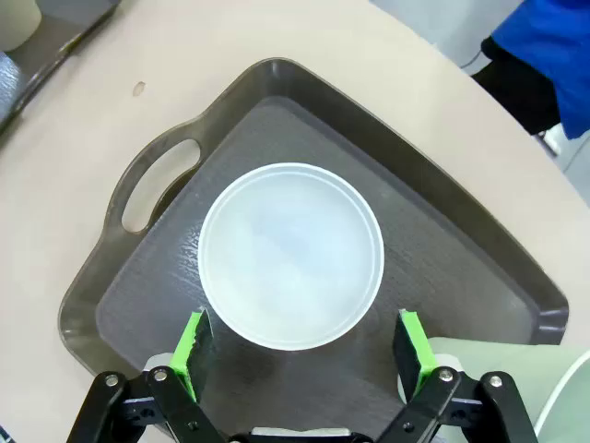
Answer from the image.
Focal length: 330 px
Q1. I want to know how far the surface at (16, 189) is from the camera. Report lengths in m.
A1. 0.230 metres

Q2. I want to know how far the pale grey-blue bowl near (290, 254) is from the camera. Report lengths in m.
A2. 0.243 metres

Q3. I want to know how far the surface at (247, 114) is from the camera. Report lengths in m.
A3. 0.264 metres

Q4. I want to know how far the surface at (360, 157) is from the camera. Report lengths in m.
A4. 0.272 metres

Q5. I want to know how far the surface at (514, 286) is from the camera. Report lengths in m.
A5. 0.275 metres

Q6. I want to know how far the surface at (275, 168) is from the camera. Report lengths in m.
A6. 0.203 metres

